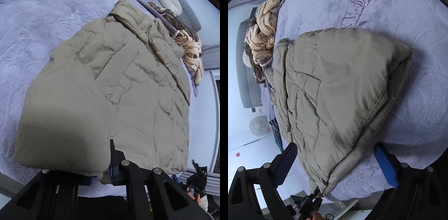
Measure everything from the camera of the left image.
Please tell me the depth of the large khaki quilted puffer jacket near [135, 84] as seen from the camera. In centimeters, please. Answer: 19.4 centimeters.
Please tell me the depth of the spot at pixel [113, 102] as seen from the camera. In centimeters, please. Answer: 15.4 centimeters.
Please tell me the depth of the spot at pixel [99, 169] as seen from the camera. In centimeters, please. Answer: 7.0 centimeters.
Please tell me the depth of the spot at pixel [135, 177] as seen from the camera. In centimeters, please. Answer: 5.8 centimeters.
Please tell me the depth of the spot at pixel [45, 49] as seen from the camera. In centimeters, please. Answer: 11.6 centimeters.
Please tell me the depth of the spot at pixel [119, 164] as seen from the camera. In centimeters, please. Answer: 7.5 centimeters.
